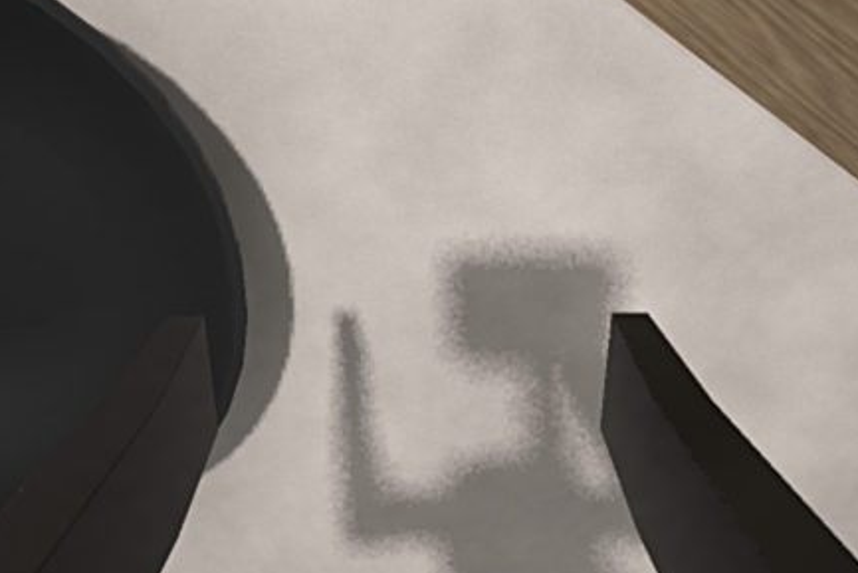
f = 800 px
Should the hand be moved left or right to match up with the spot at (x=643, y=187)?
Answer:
Right.
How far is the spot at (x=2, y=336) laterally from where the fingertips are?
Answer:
Left 14.3 cm.
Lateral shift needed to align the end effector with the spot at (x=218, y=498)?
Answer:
Left 7.7 cm.
